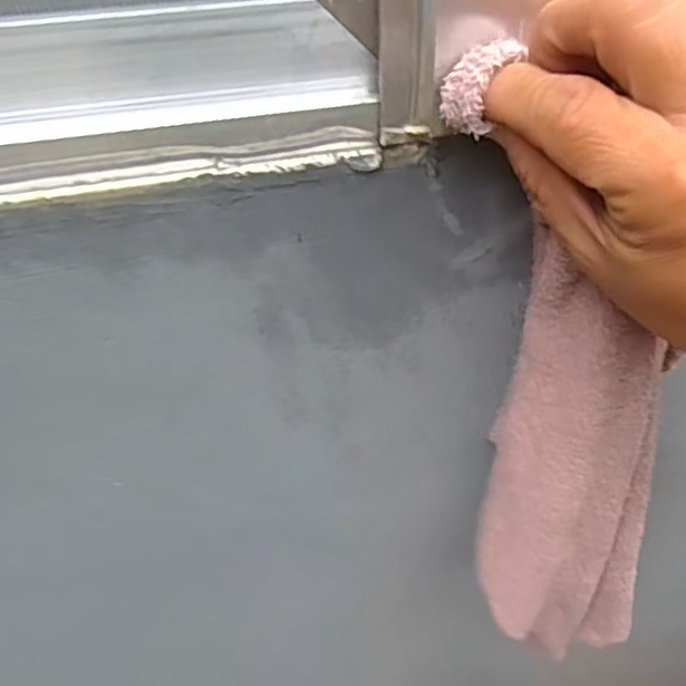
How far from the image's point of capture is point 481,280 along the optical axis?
0.281 metres

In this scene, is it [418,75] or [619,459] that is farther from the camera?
[619,459]

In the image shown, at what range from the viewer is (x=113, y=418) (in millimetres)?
778

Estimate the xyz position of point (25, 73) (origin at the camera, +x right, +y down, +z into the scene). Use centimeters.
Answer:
(-9.3, -7.8, 20.2)

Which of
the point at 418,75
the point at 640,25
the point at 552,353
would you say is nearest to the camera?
the point at 640,25

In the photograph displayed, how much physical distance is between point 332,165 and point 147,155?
0.061 metres

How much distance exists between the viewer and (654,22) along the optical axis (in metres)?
0.165

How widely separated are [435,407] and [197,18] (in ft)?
0.654

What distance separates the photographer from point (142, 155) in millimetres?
220

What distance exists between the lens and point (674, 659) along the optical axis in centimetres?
83.1

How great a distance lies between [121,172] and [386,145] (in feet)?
0.292

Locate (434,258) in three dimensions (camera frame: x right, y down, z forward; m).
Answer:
(0.037, -0.034, 0.270)

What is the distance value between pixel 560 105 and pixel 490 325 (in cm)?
12.8

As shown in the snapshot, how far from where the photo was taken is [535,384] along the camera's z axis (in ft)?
0.914

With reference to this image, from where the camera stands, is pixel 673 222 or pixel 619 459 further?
pixel 619 459

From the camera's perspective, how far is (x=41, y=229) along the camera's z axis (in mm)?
228

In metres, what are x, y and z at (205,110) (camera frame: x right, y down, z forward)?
(-0.043, -0.073, 0.217)

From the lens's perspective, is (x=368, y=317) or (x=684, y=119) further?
(x=368, y=317)

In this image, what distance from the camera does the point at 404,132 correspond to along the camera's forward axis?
231 mm

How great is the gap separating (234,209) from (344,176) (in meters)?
0.040

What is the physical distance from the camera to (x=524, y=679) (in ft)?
2.719

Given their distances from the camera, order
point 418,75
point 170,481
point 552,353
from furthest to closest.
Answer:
point 170,481, point 552,353, point 418,75

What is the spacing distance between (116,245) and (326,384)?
0.356ft
